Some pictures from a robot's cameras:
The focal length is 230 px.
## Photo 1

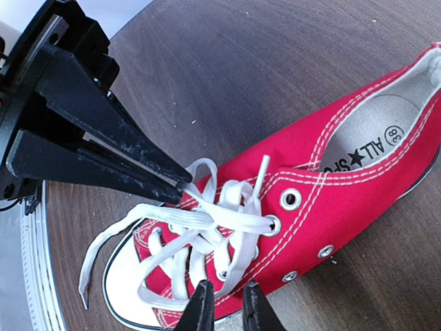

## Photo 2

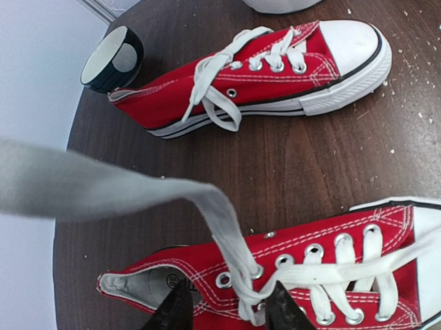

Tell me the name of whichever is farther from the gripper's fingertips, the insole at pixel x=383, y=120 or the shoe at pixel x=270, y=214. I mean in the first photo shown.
The insole
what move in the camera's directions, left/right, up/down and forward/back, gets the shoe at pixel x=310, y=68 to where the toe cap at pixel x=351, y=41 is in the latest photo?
3.2 cm right, 2.3 cm up, 1.0 cm back
